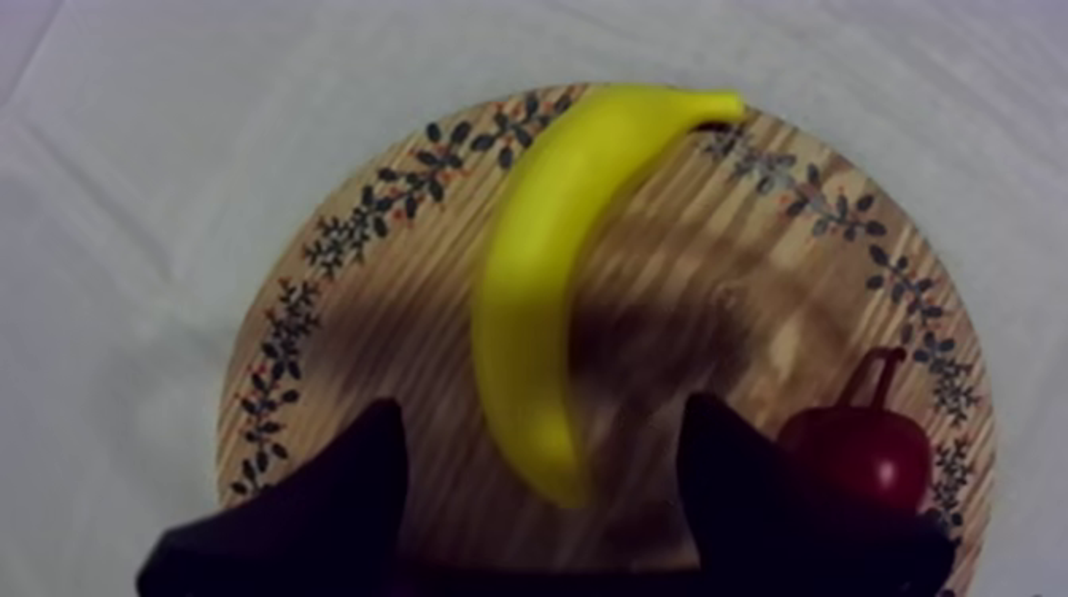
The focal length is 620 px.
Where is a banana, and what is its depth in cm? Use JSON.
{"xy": [549, 238], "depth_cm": 19.6}
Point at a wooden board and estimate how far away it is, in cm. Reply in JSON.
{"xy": [701, 270], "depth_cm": 21.7}
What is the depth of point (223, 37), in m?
0.259
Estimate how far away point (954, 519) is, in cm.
19.7
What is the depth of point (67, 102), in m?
0.270
